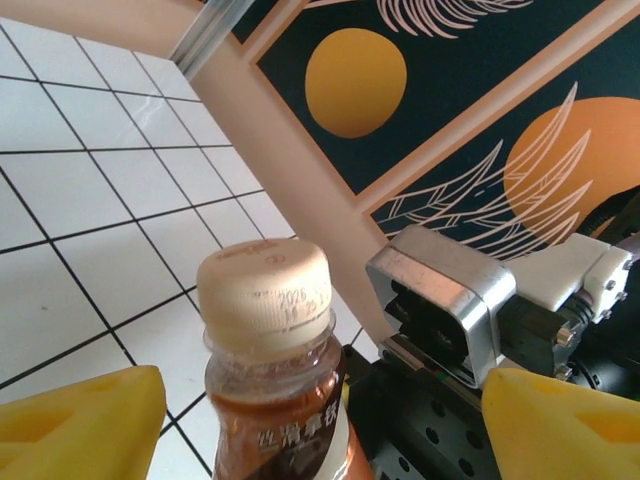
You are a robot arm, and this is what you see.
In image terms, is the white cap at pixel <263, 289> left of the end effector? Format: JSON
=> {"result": true}
